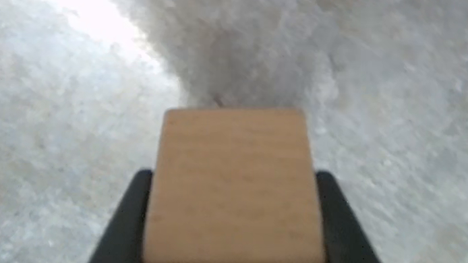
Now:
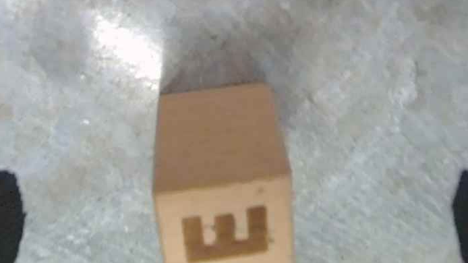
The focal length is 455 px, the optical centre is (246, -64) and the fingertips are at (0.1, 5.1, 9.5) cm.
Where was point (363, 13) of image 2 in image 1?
[258, 6]
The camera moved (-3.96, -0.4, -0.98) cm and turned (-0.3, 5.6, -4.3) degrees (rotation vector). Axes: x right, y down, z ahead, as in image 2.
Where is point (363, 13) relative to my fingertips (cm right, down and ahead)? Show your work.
Same point in image 1: (258, 6)
Lens distortion: small
With the camera's turn undone = (258, 6) rotated by (0.3, -5.6, 4.3) degrees = (208, 3)
Disparity in x = 208 - 363 = -155 px
Pixels from centre = 208 - 246 = -38 px
Depth = (focal length × move right - pixels from centre × move ahead) / disparity = (455 × (-3.96) - (-38) × (-0.98)) / (-155) = (-1801.8 - 37.24) / (-155) = -1839.04 / (-155) = 11.9 cm
Right of the camera = (x - centre x) × depth / focal length = (363 - 246) × 11.9 / 455 = 3.1 cm
Down from the camera = (y - centre y) × depth / focal length = (13 - (-64)) × 11.9 / 455 = 2.0 cm
Offset = (right, down, depth) - fingertips = (3.1, 2.0, 11.9) - (0.1, 5.1, 9.5) = (3.0, -3.1, 2.4) cm
Between the fingers? no
